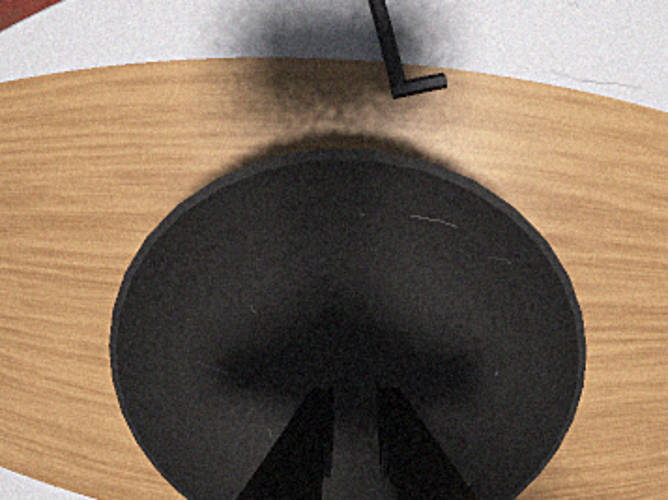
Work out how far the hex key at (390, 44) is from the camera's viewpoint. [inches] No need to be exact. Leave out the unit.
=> 5
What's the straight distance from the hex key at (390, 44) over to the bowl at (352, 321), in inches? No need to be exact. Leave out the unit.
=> 4
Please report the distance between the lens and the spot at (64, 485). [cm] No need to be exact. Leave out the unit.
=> 21
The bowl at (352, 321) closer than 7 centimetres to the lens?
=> no
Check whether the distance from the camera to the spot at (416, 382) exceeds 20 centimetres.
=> no
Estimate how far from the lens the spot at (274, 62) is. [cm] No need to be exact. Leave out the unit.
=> 14
